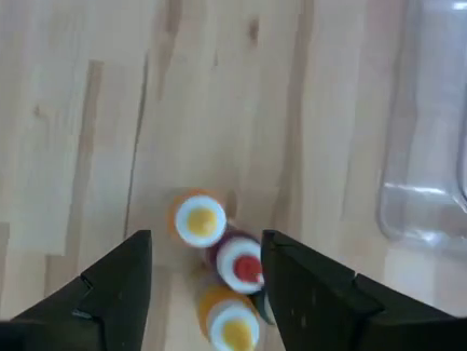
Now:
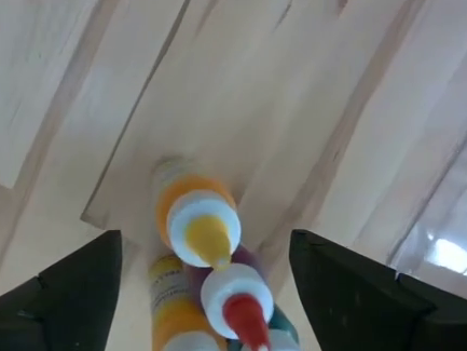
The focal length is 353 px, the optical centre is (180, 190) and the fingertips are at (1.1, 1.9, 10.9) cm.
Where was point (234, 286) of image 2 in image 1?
[236, 251]
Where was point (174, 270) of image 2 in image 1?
[202, 272]
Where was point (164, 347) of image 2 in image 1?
[207, 316]
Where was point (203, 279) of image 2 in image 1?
[215, 256]
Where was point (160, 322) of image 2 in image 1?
[201, 303]
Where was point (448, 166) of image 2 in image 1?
[387, 141]
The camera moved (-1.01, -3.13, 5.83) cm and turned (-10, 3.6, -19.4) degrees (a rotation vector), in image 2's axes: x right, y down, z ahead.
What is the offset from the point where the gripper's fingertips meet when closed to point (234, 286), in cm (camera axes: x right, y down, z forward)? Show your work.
In image 1: (236, 251)
Lens distortion: small
Without the rotation = (236, 251) rotated by (10, -3.6, 19.4) degrees = (200, 201)
Shift in y = 201 − 286 = -85 px
Pixels from centre = 201 − 190 = 11 px
Depth = (focal length × move down − pixels from centre × move ahead) ÷ shift = (353 × (-3.13) − 11 × 5.83) ÷ (-85) = (-1104.89 − 64.13) ÷ (-85) = -1169.02 ÷ (-85) = 13.8 cm
Right of the camera = (x − centre x) × depth ÷ focal length = (234 − 180) × 13.8 ÷ 353 = 2.1 cm
Down from the camera = (y − centre y) × depth ÷ focal length = (286 − 190) × 13.8 ÷ 353 = 3.8 cm
Offset = (right, down, depth) − fingertips = (2.1, 3.8, 13.8) − (1.1, 1.9, 10.9) = (1.0, 1.9, 2.9) cm
Between the fingers? no
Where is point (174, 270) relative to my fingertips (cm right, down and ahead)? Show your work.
In image 1: (202, 272)
Lens distortion: small
Without the rotation = (202, 272) rotated by (10, -3.6, 19.4) degrees = (162, 209)
Shift in y = 209 − 270 = -61 px
Pixels from centre = 209 − 190 = 19 px
Depth = (focal length × move down − pixels from centre × move ahead) ÷ shift = (353 × (-3.13) − 19 × 5.83) ÷ (-61) = (-1104.89 − 110.77) ÷ (-61) = -1215.66 ÷ (-61) = 19.9 cm
Right of the camera = (x − centre x) × depth ÷ focal length = (174 − 180) × 19.9 ÷ 353 = -0.3 cm
Down from the camera = (y − centre y) × depth ÷ focal length = (270 − 190) × 19.9 ÷ 353 = 4.5 cm
Offset = (right, down, depth) − fingertips = (-0.3, 4.5, 19.9) − (1.1, 1.9, 10.9) = (-1.4, 2.6, 9.0) cm
Between the fingers? no
